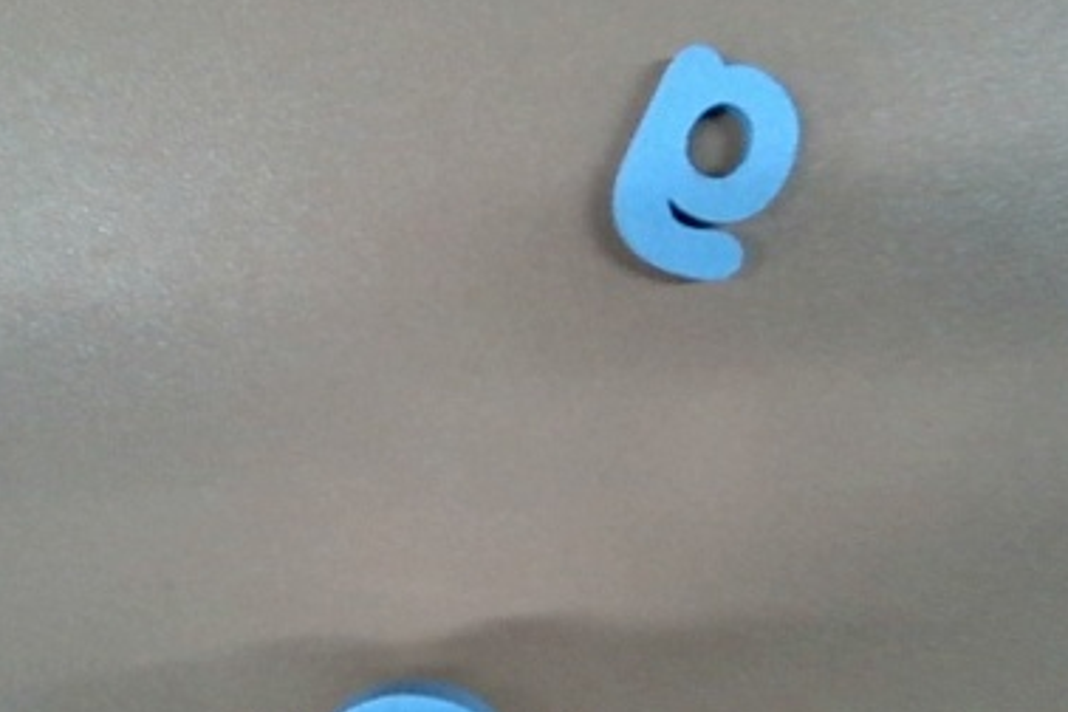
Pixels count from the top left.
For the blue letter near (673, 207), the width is 2.3 centimetres.
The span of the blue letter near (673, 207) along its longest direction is 3.4 centimetres.
